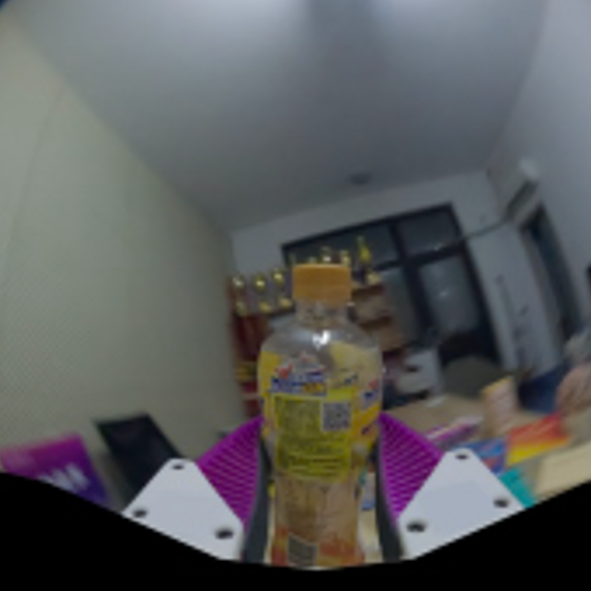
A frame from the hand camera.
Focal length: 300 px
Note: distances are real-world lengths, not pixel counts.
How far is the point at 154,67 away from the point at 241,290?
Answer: about 269 cm
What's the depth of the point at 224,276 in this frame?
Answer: about 354 cm
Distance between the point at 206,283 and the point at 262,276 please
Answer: about 81 cm
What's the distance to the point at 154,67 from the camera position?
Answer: about 141 cm
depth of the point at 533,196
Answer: about 259 cm
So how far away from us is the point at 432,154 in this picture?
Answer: about 305 cm
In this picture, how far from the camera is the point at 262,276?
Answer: about 367 cm
